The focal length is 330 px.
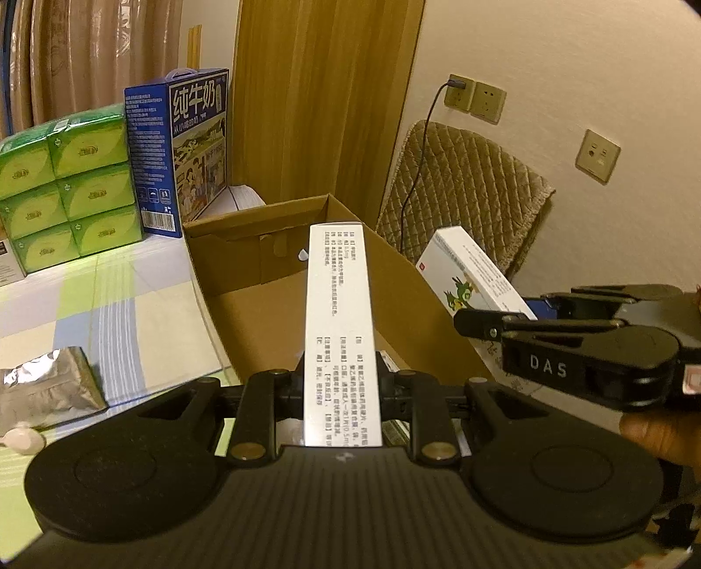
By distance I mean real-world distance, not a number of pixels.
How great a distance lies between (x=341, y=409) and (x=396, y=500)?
0.051 meters

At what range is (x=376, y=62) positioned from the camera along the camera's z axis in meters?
0.713

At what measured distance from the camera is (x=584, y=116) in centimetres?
47.7

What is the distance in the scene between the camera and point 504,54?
0.562 meters

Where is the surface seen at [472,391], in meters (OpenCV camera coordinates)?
(0.037, 0.033, 0.088)

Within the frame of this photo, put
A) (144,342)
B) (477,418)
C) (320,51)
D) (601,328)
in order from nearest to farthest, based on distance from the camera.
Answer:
1. (477,418)
2. (601,328)
3. (144,342)
4. (320,51)

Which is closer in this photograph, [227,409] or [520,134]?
[227,409]

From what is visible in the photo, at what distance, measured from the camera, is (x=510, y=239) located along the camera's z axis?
0.646m

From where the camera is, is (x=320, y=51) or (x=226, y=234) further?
(x=320, y=51)

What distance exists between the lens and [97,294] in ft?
1.338

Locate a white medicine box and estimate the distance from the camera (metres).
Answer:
[340, 324], 0.116 metres

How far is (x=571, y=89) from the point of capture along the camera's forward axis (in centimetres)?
47.4

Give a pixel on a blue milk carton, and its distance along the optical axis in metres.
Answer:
(184,149), 0.478 metres

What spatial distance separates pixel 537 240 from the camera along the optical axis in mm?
668

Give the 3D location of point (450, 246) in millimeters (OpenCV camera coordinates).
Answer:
(70, -22, 211)

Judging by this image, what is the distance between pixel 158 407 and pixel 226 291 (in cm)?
40.0

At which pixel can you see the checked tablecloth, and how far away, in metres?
(110,298), 0.409 metres

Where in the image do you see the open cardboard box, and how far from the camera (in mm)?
(246,315), 434 mm

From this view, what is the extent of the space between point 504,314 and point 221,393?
15.1 cm

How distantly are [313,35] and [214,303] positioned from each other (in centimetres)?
60.5

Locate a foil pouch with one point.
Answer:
[44,390]

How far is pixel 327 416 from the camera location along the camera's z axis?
96 millimetres
